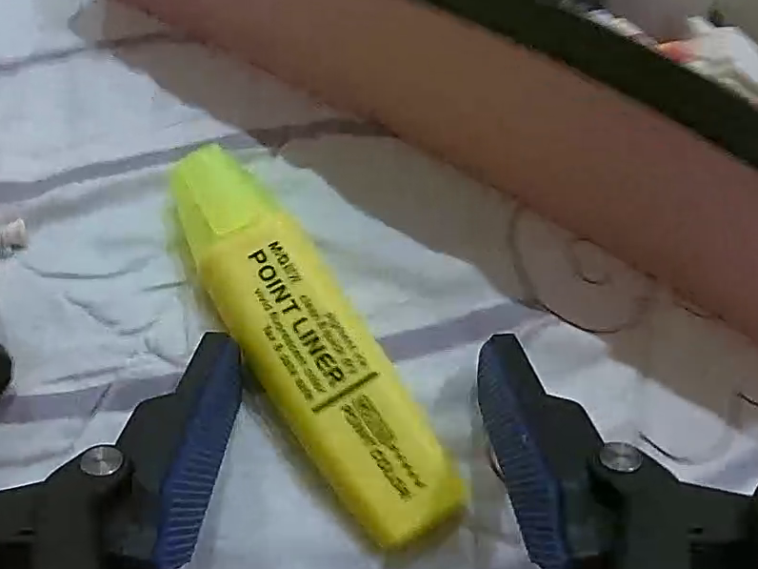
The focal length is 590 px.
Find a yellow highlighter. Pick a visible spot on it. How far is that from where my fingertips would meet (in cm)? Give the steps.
Where the fingertips would meet: at (359, 362), depth ≈ 12.9 cm
Yellow highlighter: at (311, 350), depth ≈ 11.0 cm
Ahead = object depth − fingertip depth = 11.0 − 12.9 = -1.9 cm
Right of the fingertips ≈ -0.9 cm
Down from the fingertips ≈ -0.8 cm
Straight-line distance = √(ahead² + right² + down²) = √((-1.9)² + (-0.9)² + (-0.8)²) = 2.2 cm
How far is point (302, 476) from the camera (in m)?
0.107
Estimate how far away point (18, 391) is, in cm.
11.2
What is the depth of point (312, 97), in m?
0.173
